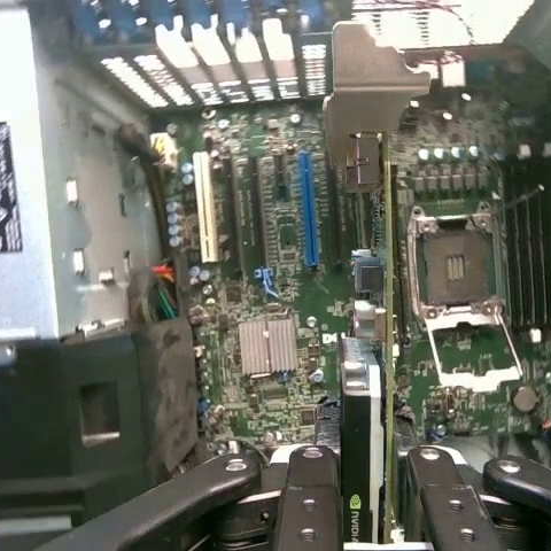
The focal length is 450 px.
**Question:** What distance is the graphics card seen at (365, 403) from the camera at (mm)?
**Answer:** 123 mm.

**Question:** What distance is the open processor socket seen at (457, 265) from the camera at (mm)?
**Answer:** 371 mm.

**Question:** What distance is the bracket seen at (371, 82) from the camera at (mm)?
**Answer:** 123 mm.

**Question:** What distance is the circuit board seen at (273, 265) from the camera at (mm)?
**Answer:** 369 mm.

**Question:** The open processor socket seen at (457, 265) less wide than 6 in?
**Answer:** Yes.

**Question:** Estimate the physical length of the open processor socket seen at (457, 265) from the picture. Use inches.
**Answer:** 5.6 in.

